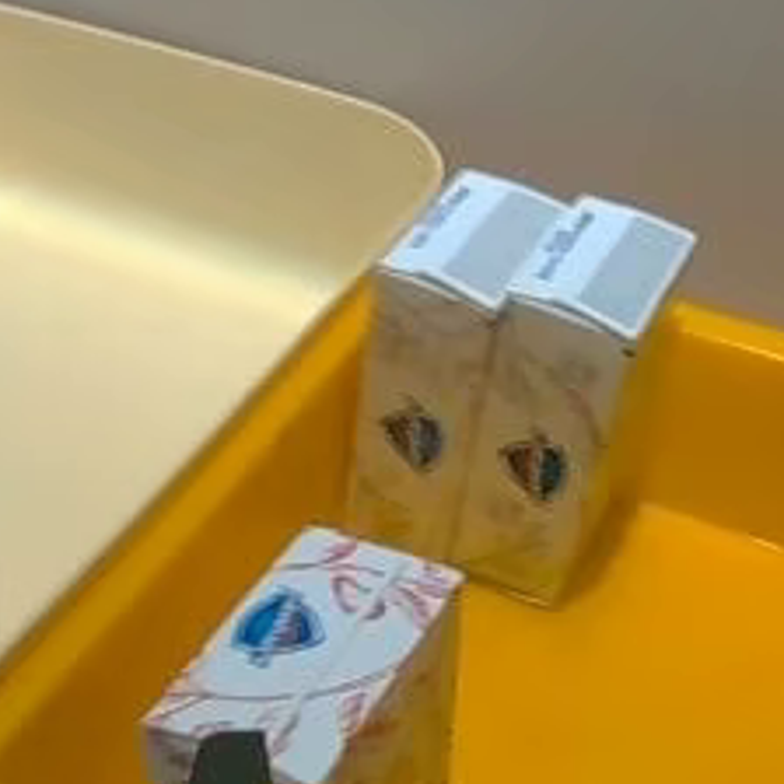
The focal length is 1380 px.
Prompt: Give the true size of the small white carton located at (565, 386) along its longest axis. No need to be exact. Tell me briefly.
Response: Probably 114 mm.

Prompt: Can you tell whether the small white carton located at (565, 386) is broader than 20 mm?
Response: yes

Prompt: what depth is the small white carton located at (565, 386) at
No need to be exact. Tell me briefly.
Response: Maybe 356 mm.

